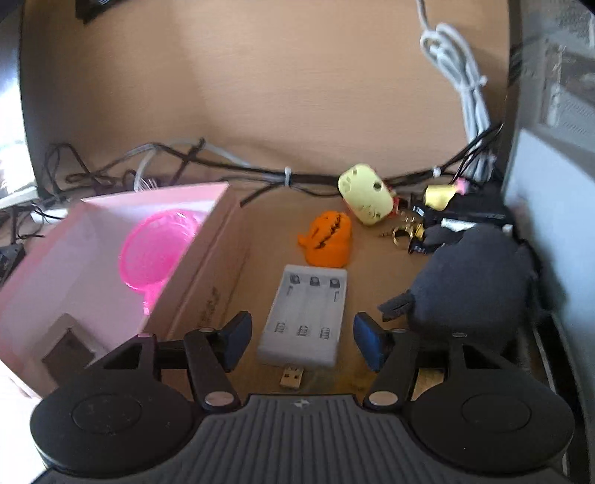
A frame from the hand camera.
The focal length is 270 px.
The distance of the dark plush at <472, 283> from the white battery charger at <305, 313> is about 10.2 centimetres.
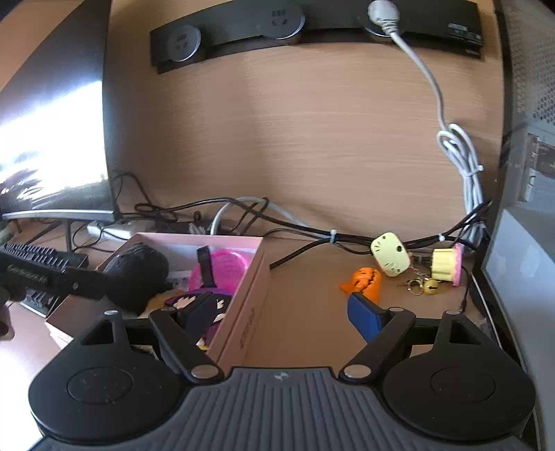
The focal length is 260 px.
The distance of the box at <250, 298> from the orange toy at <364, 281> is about 12.8 centimetres.
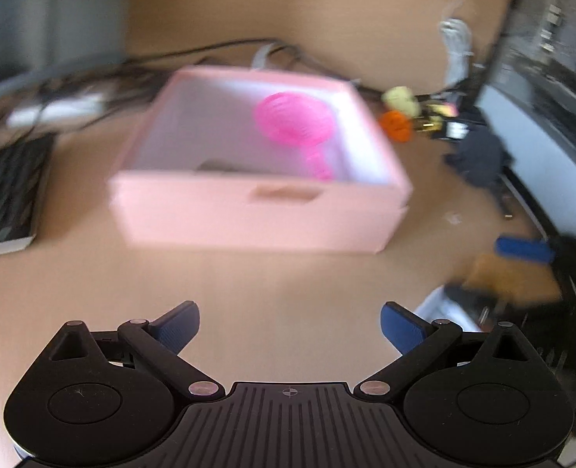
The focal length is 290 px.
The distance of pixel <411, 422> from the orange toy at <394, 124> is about 38.7 centimetres.
